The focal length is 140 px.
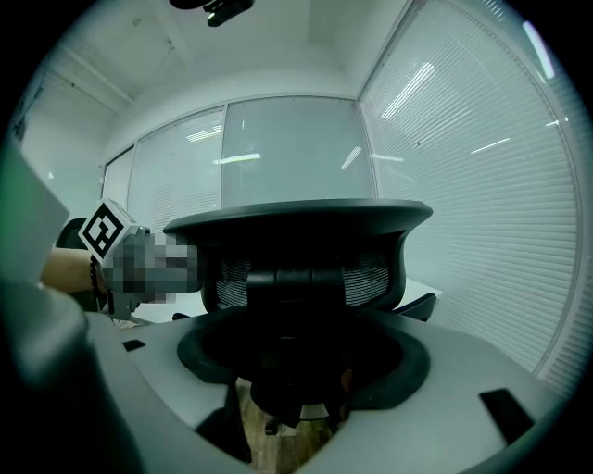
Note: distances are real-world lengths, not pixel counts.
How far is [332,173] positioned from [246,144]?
0.76 m

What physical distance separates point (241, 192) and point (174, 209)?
64.5 cm

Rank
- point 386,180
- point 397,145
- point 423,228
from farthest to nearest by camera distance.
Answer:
point 386,180, point 397,145, point 423,228

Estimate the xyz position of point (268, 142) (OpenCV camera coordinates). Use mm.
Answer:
(-247, -779, 1020)

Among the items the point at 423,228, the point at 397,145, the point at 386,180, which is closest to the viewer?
the point at 423,228

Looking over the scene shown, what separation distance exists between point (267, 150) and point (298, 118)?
443mm

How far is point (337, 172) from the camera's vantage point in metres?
1.06

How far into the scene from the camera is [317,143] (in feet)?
3.44

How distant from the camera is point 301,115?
1.04 m

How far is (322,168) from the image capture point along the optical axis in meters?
1.05

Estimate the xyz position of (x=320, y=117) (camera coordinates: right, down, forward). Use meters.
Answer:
(0.203, -1.090, 1.047)

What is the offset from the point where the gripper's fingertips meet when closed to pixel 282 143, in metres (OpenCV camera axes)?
(-0.124, -0.812, 0.921)

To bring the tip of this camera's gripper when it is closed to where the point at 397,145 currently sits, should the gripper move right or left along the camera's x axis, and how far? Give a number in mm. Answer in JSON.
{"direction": "right", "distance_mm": 693}

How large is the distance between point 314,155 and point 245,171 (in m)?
0.58

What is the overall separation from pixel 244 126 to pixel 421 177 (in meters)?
1.40

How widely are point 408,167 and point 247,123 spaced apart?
1.31 metres

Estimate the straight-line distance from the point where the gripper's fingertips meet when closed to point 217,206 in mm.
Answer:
1127

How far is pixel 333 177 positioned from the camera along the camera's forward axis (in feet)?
3.47

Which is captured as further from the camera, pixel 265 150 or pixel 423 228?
pixel 265 150

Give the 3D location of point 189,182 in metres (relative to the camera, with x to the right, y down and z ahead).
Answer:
(-0.928, -0.455, 0.979)

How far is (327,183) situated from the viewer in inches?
41.53

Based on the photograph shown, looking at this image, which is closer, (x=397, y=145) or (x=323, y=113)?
(x=397, y=145)

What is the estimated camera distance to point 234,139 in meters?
1.00

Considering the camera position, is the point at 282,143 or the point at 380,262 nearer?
the point at 380,262

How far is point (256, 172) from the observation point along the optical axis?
1.02 meters

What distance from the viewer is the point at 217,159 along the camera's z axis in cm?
99.2
